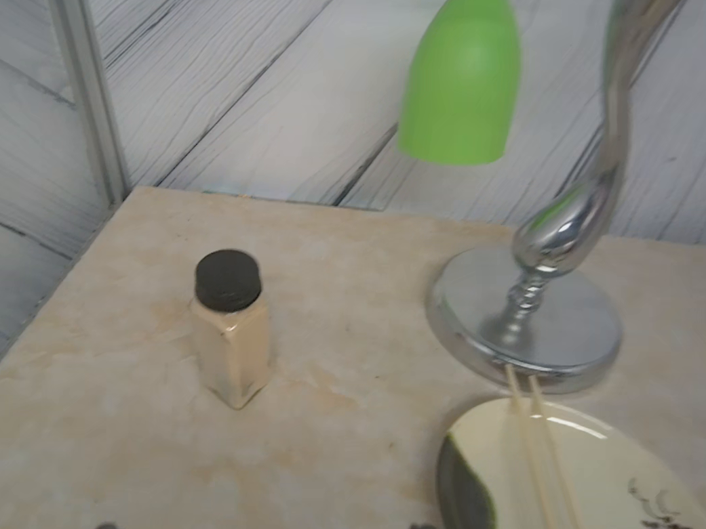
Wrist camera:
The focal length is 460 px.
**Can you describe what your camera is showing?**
A tabletop with a black-lidded jar, a lamp with a green shade and shiny silver base, and a cream plate with chopsticks resting on it, in front of a white wood-patterned wall.

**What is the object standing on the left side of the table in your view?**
a small jar with a black lid

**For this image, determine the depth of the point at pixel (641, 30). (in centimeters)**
28.1

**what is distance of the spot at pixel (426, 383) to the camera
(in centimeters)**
36.6

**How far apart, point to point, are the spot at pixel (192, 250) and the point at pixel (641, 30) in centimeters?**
36.1

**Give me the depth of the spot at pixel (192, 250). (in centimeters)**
44.1

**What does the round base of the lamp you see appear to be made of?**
shiny silver metal

